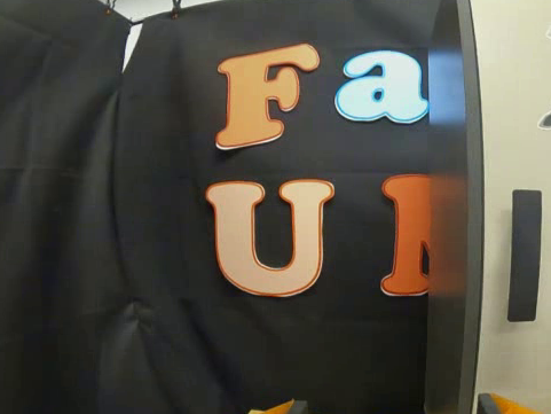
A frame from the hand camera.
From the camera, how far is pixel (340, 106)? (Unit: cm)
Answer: Roughly 87.6 cm
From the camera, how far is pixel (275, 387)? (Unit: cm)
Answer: Roughly 86.3 cm
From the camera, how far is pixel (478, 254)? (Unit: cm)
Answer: Roughly 32.2 cm
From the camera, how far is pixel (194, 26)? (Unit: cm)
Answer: Roughly 103.5 cm
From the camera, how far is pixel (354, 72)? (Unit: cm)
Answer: Roughly 88.5 cm
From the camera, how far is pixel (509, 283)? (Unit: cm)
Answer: Roughly 30.4 cm
